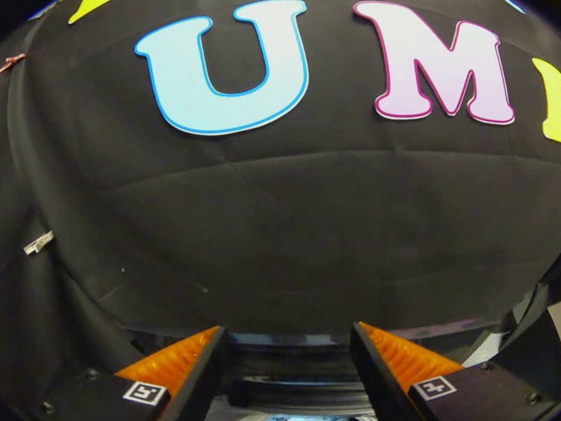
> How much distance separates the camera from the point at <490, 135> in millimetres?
382 millimeters
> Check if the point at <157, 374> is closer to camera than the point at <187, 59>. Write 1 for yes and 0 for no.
1
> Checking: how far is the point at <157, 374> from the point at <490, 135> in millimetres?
653 millimeters
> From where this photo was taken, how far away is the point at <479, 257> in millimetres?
528 millimeters
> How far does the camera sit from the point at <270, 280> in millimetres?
592 millimeters
